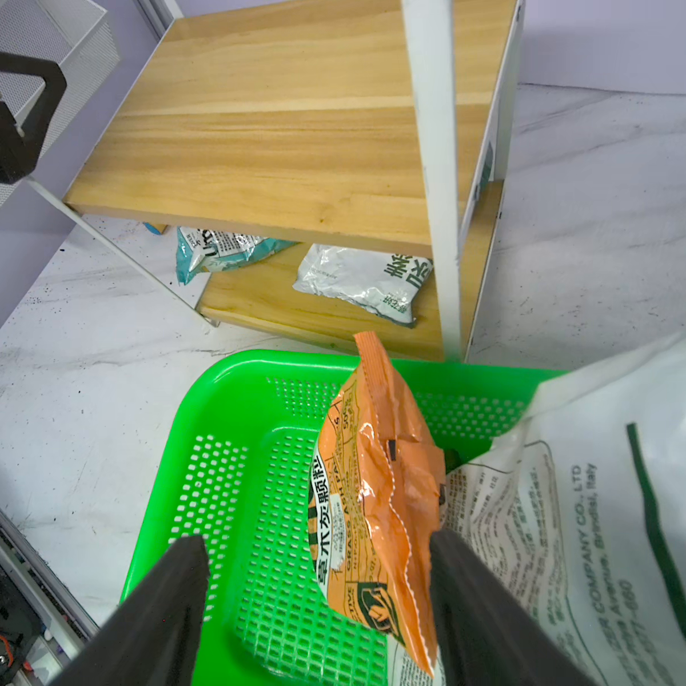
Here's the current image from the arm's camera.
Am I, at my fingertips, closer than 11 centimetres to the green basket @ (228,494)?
nope

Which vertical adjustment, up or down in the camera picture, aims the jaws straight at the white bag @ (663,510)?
up

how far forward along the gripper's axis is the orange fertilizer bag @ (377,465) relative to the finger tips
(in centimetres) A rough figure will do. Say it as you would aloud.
eight centimetres

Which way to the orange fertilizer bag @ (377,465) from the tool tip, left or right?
right

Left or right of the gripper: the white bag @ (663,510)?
right

